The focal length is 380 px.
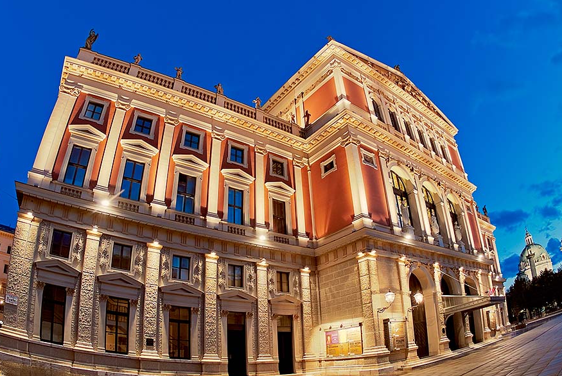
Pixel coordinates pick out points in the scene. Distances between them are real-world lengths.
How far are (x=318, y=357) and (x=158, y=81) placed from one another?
62.7ft

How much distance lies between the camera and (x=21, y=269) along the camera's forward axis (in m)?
15.9

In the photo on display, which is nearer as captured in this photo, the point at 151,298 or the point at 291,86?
the point at 151,298

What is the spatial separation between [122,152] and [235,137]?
23.5 ft

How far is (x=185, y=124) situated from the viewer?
76.3 ft

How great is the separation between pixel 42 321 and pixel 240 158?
13798mm

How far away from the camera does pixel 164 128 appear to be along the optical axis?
22335 mm

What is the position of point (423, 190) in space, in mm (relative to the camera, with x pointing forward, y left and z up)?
(30929, -11762, -181)

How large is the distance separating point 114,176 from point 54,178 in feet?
8.87

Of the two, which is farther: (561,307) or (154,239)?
(561,307)

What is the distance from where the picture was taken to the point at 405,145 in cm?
2886

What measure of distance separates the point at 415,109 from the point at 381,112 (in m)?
6.99

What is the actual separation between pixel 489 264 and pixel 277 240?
2048 cm

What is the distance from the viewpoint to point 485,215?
1912 inches

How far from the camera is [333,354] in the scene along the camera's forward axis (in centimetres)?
2143

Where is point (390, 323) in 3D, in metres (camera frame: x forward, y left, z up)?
(20.88, -6.11, -7.59)

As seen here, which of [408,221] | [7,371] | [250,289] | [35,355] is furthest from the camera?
[408,221]

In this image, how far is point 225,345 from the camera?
1958 centimetres

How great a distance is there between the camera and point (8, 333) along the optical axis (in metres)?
14.7

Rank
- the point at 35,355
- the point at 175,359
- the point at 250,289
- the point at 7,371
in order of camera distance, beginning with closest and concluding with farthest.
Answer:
1. the point at 7,371
2. the point at 35,355
3. the point at 175,359
4. the point at 250,289

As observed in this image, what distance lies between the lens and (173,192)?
21164mm

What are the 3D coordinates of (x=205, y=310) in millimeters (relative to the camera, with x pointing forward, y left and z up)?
(19608, 3907, -6413)

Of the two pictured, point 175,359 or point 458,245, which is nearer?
point 175,359
